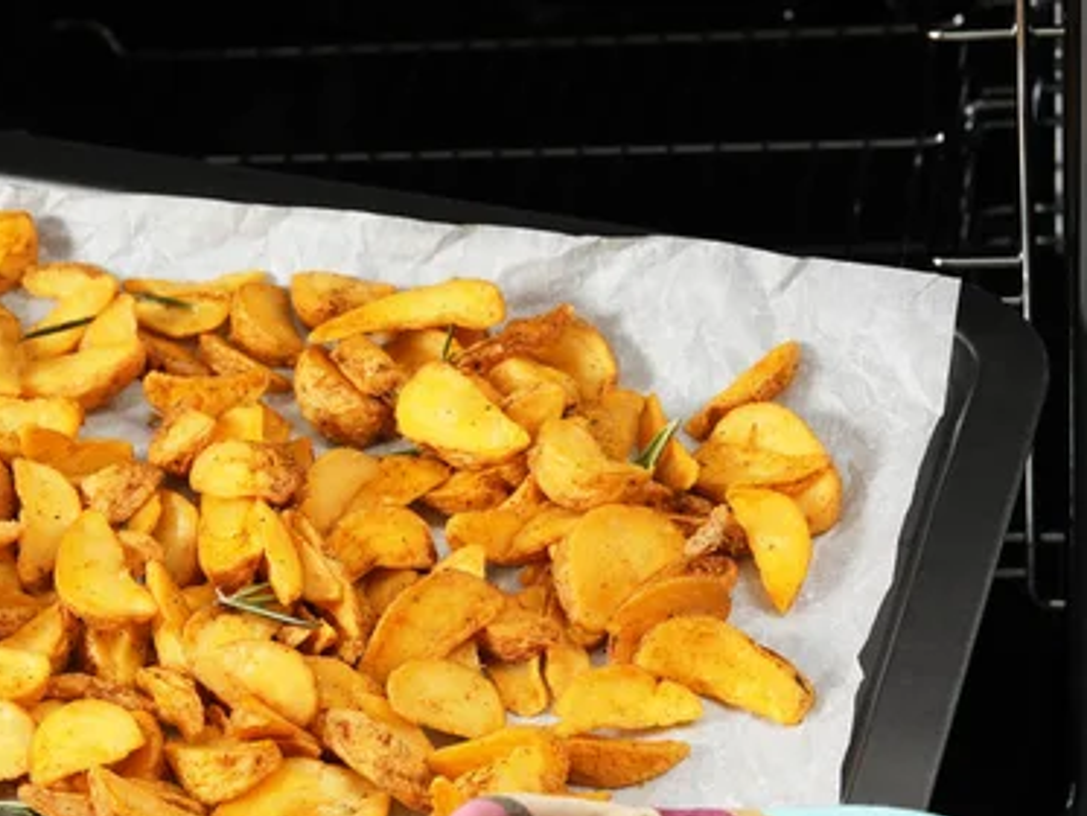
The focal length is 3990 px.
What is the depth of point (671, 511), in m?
1.09
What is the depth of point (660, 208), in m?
1.38
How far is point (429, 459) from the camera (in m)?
1.11
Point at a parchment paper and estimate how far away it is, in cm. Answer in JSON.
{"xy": [534, 269], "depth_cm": 117.0}
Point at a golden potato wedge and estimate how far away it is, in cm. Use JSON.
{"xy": [418, 310], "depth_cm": 114.0}
